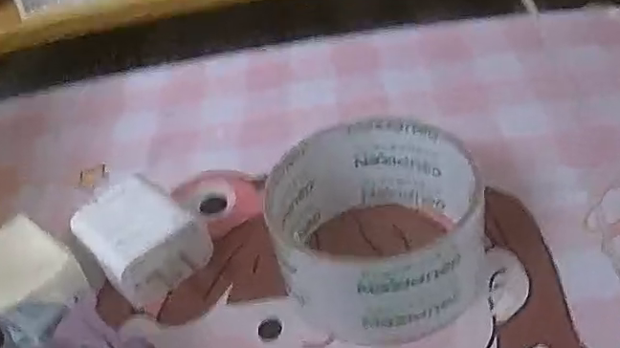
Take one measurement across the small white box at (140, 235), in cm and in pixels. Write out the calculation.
Actual size ≈ 4.2 cm
Edge pixels: (102, 268), (178, 204)
Apparent size = √((178 − 102)² + (268 − 204)²) = 99 px
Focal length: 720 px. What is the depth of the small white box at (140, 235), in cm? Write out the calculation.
Depth = focal length × actual size ÷ apparent size = 720 × 4.2 ÷ 99 = 30.5 cm
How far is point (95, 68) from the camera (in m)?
0.502
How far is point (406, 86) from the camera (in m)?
0.381
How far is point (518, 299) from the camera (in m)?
0.270
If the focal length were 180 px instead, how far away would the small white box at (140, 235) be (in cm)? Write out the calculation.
Depth = focal length × actual size ÷ apparent size = 180 × 4.2 ÷ 99 = 7.6 cm
